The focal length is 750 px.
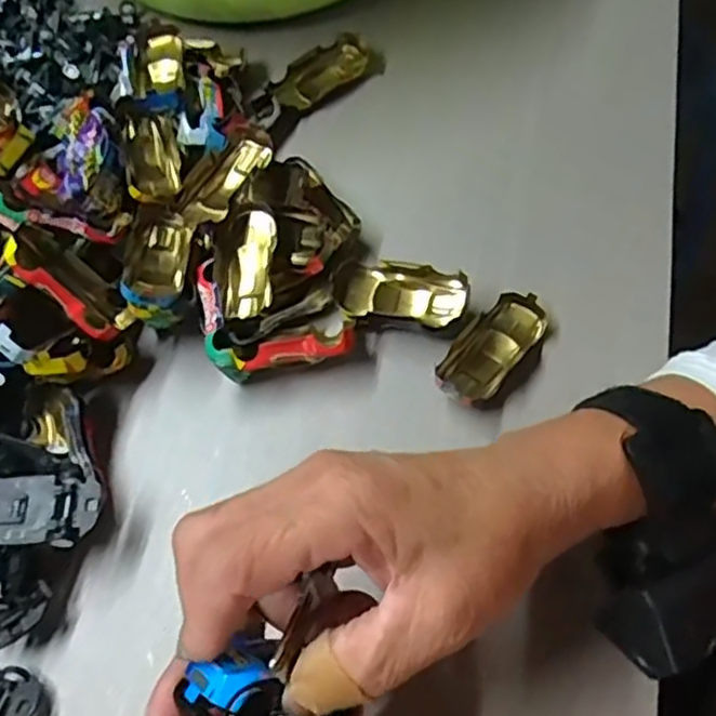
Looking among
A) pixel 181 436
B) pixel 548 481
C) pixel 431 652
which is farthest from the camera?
pixel 181 436

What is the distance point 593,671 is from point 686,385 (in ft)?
0.38

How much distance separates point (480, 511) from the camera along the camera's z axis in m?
0.23

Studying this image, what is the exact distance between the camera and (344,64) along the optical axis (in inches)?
18.49

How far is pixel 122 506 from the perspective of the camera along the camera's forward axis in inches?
13.48

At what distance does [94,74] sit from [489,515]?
0.39 meters

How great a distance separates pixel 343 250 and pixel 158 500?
154mm

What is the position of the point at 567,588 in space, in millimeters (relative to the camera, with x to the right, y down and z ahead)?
(82, 90, 294)

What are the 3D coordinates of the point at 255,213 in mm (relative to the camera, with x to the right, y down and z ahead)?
(-52, -73, 381)

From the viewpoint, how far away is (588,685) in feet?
0.94

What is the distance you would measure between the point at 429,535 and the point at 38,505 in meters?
0.18

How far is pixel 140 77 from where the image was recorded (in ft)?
1.38

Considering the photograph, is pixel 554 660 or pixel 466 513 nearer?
pixel 466 513

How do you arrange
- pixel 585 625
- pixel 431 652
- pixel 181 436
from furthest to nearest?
pixel 181 436
pixel 585 625
pixel 431 652

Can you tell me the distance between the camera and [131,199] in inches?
15.42

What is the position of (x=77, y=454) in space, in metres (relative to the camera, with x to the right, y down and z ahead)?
(-0.123, 0.042, 0.329)

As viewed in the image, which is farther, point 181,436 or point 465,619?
point 181,436

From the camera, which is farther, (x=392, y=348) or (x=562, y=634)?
(x=392, y=348)

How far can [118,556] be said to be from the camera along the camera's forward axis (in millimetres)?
335

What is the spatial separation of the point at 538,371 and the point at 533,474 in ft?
0.39

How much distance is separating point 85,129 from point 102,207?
1.80 inches

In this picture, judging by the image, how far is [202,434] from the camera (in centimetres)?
35.9

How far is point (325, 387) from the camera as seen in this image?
1.199 feet
